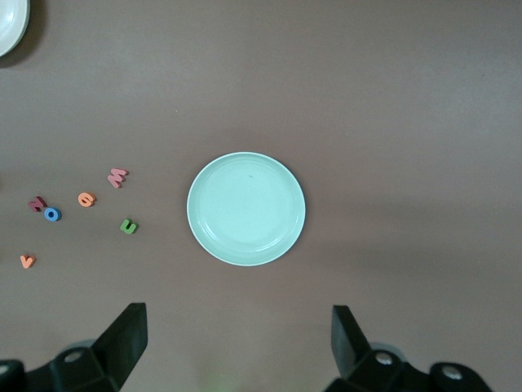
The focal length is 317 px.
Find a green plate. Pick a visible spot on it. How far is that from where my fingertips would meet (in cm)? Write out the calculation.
Where the fingertips would meet: pixel (242, 312), depth ≈ 16.4 cm
Green plate: pixel (246, 209), depth ≈ 55.0 cm
Forward = object depth − fingertip depth = 55.0 − 16.4 = 38.6 cm
Right of the fingertips ≈ -1.9 cm
Down from the fingertips ≈ -3.9 cm
Distance = √(forward² + right² + down²) = √(38.6² + (-1.9)² + (-3.9)²) = 38.8 cm
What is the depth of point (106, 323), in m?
0.623
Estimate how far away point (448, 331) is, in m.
0.588
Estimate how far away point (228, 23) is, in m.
0.485
